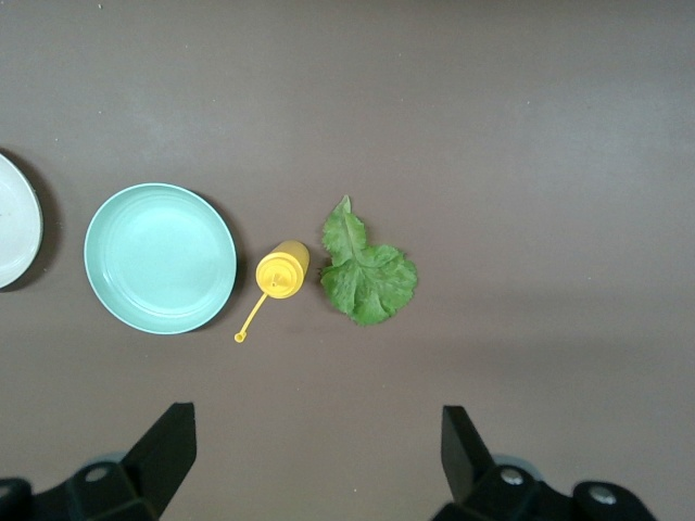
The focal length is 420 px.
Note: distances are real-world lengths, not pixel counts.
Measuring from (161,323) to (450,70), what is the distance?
49.7cm

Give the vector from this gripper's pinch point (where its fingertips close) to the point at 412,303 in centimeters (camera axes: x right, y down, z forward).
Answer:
(9.4, -0.4, 40.4)

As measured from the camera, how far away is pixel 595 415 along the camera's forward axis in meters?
0.588

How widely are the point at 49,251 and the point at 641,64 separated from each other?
2.632 ft

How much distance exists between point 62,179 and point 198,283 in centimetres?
22.5

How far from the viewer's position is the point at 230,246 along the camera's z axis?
0.538m

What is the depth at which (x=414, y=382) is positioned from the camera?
586mm

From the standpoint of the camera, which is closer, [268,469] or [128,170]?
[128,170]

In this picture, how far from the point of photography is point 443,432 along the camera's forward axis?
146 mm

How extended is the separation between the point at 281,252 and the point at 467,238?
0.842ft

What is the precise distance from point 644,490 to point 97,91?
0.933 meters

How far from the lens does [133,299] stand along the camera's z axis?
22.30 inches

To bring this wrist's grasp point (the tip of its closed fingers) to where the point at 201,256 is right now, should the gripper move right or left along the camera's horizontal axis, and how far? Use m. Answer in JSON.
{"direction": "left", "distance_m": 0.187}

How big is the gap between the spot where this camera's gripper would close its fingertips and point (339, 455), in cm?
49.5

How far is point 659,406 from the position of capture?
58.4cm

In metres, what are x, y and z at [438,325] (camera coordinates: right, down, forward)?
(0.120, 0.085, 0.572)

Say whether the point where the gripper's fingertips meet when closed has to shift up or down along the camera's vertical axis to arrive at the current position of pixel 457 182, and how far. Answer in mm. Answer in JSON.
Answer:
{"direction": "up", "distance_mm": 162}

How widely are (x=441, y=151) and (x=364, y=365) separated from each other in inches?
11.98

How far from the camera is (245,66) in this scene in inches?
20.58

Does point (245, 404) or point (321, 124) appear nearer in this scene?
point (321, 124)

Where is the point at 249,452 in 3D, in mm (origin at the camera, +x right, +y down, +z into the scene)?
(-147, 277, 610)

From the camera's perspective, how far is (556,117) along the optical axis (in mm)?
524

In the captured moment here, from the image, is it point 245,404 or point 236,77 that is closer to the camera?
point 236,77

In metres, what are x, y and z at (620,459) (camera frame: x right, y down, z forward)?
(0.389, 0.284, 0.599)

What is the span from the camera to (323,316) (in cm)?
57.4
